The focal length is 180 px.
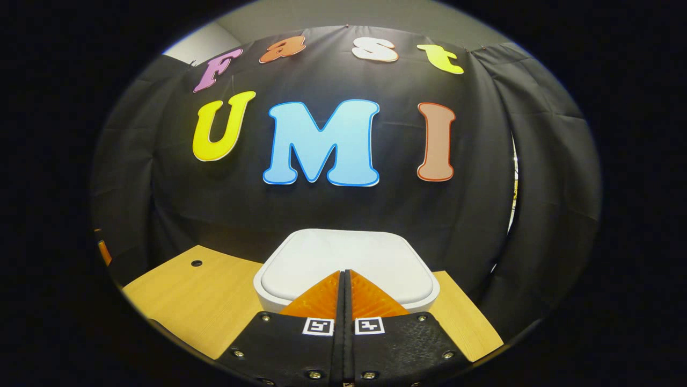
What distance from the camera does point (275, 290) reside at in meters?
0.131

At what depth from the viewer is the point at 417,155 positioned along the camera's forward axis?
18.70 inches

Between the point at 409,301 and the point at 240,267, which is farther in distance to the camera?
the point at 240,267

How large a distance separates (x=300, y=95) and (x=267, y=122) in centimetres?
14.5

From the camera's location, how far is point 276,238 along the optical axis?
53.1cm

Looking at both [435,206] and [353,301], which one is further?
[435,206]

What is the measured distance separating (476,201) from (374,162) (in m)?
0.429

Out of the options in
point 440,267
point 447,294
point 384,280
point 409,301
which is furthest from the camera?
point 440,267

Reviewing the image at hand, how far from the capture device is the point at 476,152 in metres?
0.471

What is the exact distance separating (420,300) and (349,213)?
393 mm

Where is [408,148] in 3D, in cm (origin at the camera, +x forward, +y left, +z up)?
(46.8, -18.8, 17.2)

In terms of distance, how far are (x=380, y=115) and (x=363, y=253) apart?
1.426ft

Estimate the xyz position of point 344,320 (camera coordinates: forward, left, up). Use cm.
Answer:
(7.3, 0.1, -7.8)

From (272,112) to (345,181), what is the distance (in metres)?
0.349

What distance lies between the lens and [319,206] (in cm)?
50.3

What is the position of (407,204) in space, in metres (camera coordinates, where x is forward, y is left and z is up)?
(0.518, -0.197, -0.021)

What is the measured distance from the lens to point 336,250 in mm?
231

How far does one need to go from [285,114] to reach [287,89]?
123 mm

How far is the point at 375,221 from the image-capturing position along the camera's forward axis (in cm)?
52.2

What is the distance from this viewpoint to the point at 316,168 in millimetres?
467

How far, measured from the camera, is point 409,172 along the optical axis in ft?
1.601

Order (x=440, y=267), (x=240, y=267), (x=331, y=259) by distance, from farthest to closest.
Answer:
(x=440, y=267)
(x=240, y=267)
(x=331, y=259)

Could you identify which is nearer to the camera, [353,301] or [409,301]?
[353,301]
